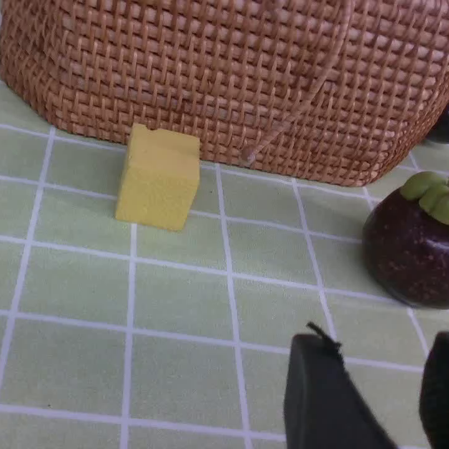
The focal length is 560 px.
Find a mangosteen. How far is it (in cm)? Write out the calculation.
Position in the image: (434, 249)
Opposite edges: (428, 171), (443, 309)
Span in the image = sqrt((443 - 428)^2 + (309 - 171)^2) = 139 px
True span: about 6.8 cm
Depth = focal length * true span / span in the image = 560 * 6.8 / 139 = 27.4 cm
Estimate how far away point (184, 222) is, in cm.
28.3
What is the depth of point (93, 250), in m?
0.272
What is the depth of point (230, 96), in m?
0.289
